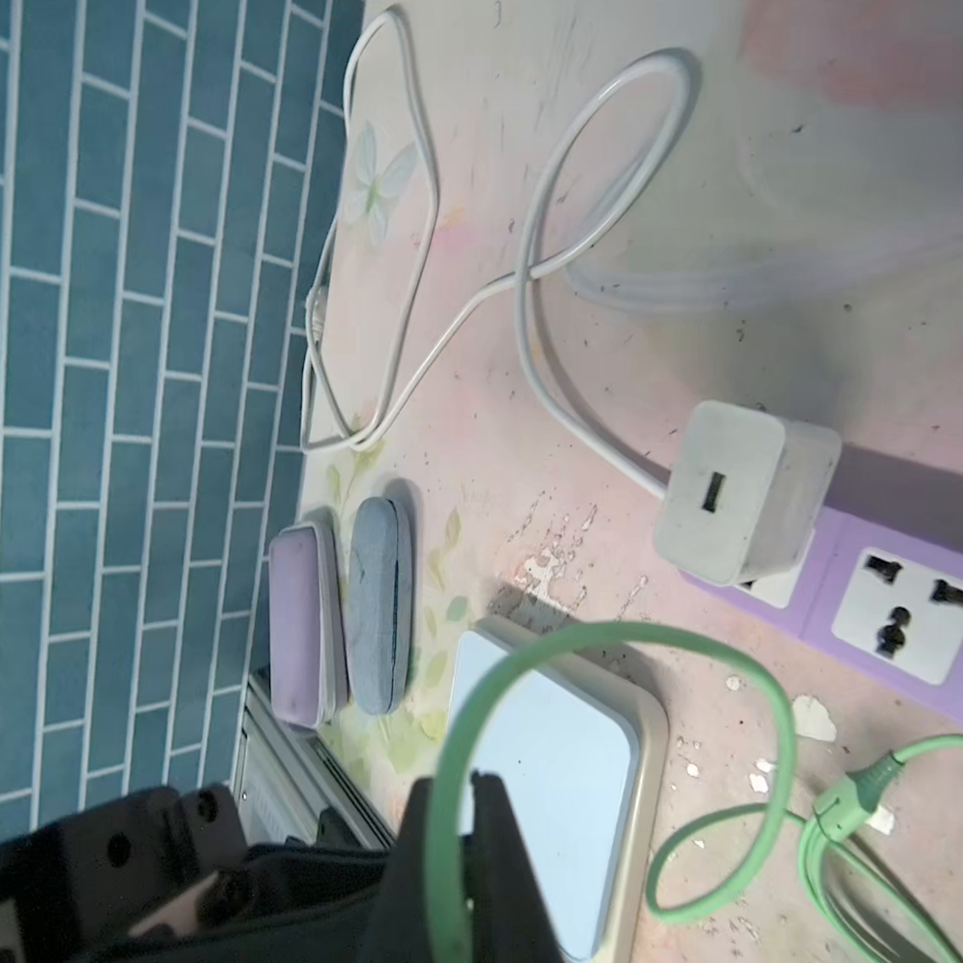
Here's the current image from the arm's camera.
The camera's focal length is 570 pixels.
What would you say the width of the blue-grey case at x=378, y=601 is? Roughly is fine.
52 mm
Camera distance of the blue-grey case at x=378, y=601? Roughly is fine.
432 mm
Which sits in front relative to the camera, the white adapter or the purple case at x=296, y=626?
the white adapter
